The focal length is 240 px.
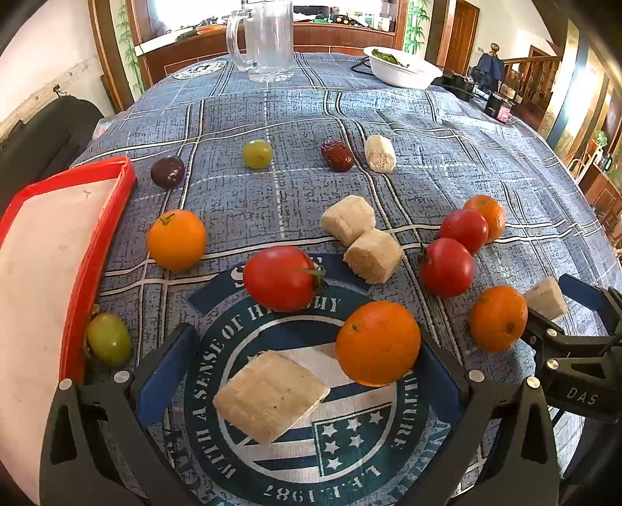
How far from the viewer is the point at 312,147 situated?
0.641ft

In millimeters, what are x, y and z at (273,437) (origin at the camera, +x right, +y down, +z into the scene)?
(-9, 64, 67)

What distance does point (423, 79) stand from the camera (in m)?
0.287

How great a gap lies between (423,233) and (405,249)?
0.069ft

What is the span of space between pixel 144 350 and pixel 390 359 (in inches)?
4.66

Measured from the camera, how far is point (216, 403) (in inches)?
2.81

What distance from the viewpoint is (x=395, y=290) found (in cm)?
12.2

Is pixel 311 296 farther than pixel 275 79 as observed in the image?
No

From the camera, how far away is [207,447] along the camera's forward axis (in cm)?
7.7

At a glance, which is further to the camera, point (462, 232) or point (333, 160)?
point (333, 160)

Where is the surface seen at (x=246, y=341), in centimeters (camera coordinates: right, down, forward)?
(-2.5, 4.1, 10.8)

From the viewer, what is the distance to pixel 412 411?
0.088m

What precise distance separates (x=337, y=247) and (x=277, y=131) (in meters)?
0.138

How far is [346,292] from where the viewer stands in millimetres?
123

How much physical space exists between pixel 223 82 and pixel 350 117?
0.835 ft

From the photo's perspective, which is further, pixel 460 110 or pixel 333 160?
pixel 460 110

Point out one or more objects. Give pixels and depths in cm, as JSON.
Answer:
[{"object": "orange", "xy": [377, 342], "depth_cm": 8.3}, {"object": "banana chunk", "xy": [269, 395], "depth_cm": 7.1}, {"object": "red tray", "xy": [99, 241], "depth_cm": 11.0}, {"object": "cloth", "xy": [272, 202], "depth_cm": 15.6}]

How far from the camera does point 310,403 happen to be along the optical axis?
71 mm
